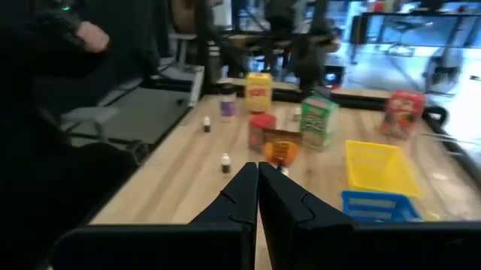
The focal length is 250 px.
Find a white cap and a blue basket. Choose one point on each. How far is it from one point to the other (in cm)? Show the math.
White cap: pixel (226, 160), depth ≈ 53.2 cm
Blue basket: pixel (370, 206), depth ≈ 41.9 cm
Difference in the image plane ≈ 26.1 cm
Depth difference = 53.2 - 41.9 = 11.3 cm
Distance = √(difference in the image plane² + depth difference²) = √(26.1² + 11.3²) = 28.4 cm
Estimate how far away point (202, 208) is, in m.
0.462
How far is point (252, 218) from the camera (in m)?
0.062
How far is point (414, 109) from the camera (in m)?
0.601
